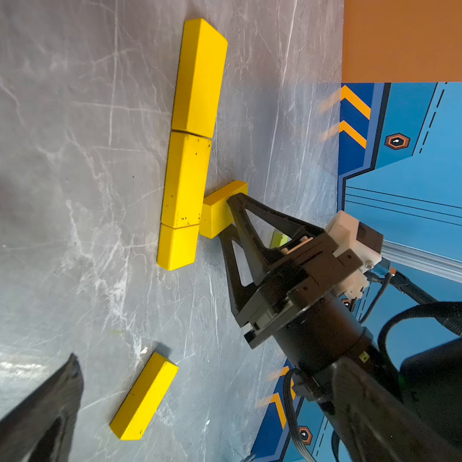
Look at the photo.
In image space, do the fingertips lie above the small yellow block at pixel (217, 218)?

no

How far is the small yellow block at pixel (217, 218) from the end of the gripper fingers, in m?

0.139 meters

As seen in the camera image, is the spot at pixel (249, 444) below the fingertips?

yes

